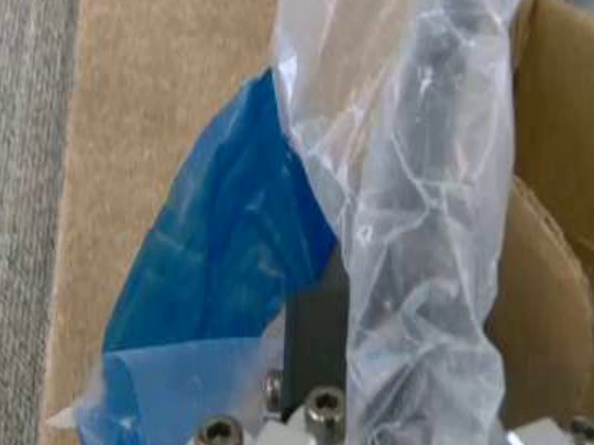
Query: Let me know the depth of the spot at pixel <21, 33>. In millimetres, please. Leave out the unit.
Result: 499
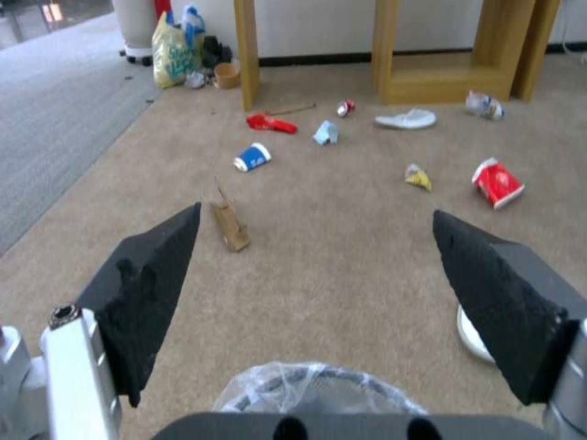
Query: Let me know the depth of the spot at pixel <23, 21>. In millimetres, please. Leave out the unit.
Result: 3897
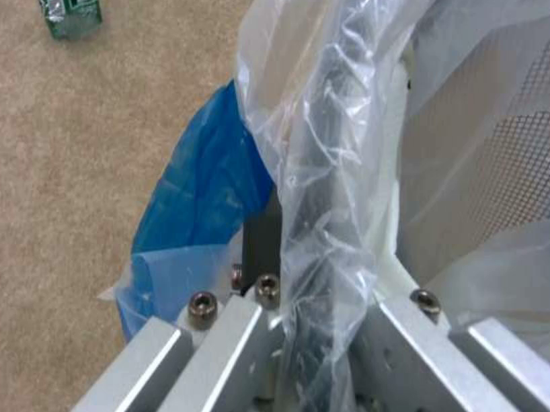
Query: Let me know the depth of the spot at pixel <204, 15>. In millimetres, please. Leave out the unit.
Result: 532
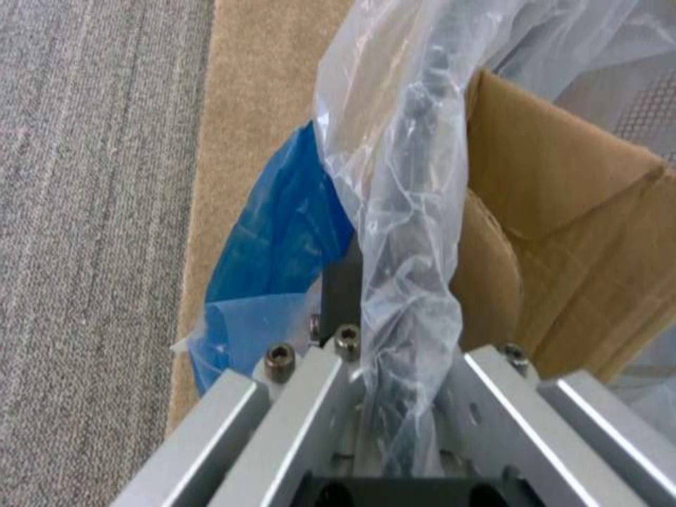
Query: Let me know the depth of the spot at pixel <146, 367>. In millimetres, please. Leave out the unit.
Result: 364
